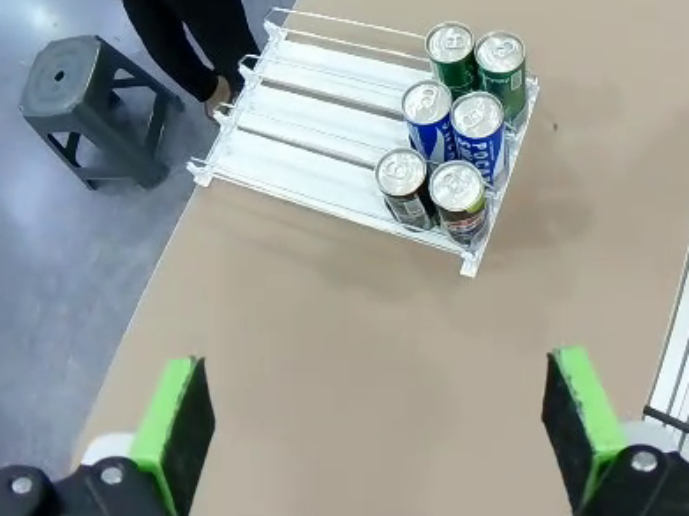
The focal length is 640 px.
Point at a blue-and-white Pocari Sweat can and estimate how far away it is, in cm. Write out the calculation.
Position in the image: (478, 136)
Opposite edges: (455, 141), (504, 137)
Apparent span = √((504 − 455)² + (141 − 137)²) = 49 px
Real span ≈ 4.8 cm
Depth = focal length × real span / apparent span = 640 × 4.8 / 49 = 62.7 cm
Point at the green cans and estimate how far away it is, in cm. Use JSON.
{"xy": [501, 76], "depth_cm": 62.2}
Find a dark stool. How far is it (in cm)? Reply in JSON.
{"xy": [87, 101], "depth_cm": 156.5}
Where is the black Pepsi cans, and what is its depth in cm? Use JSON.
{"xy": [460, 201], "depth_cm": 59.0}
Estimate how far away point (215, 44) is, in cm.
149.7
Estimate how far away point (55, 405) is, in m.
1.641
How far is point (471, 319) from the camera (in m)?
0.664
